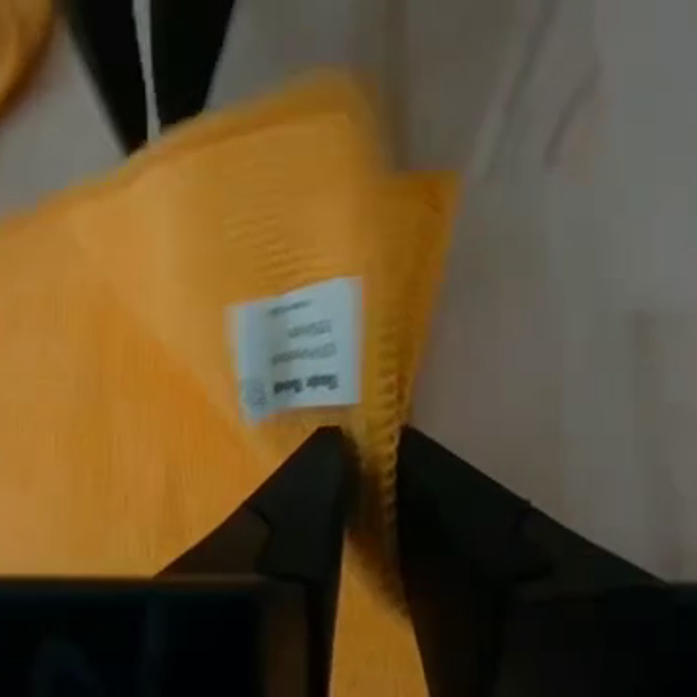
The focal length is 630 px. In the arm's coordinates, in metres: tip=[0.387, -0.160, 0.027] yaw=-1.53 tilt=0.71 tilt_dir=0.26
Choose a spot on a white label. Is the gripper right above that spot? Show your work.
White label: at (299, 349)
Where the gripper would land: (388, 481)
Error right in the image ≈ -0.013 m
Error up in the image ≈ 0.020 m
Image right, in the arm's axes = (cos(yaw), sin(yaw)) = (cos(-1.53), sin(-1.53)) = (0.041, -0.999)
Image up, in the arm's axes = (-sin(yaw), cos(yaw)) = (0.999, 0.041)
Move = error right · image right + error up · image up = -0.013 · (0.041, -0.999) + 0.020 · (0.999, 0.041) = (0.019, 0.014) m
New position = tip + move = (0.387, -0.160) + (0.019, 0.014) = (0.406, -0.146) m
Distance to move = √(0.019² + 0.014²) = 0.024 m
Lined up (within 0.02 m)? 0.024 ≥ 0.02, so no
